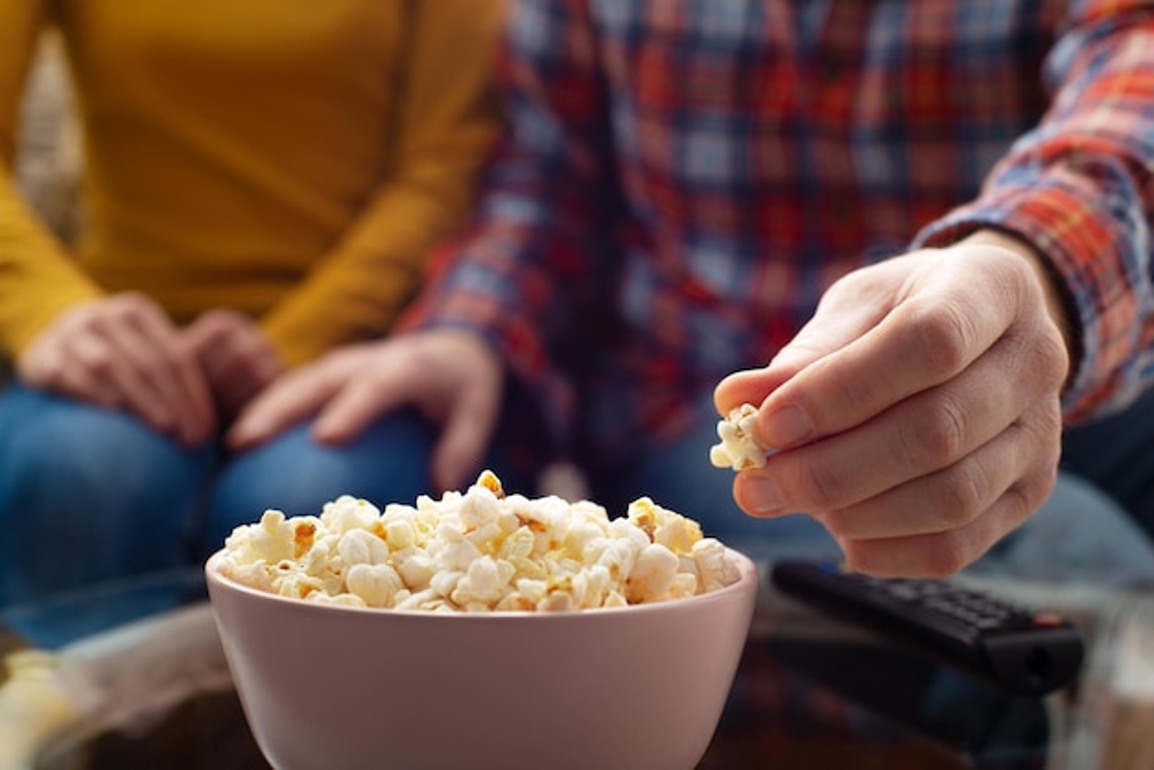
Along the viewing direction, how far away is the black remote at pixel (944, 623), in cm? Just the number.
72.6
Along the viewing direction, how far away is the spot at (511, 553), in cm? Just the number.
56.8
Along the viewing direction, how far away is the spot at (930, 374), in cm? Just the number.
60.5
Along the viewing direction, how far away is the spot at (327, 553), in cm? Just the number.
57.5
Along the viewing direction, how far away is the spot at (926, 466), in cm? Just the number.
62.2
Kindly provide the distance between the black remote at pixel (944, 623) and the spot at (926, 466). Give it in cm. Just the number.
12.2
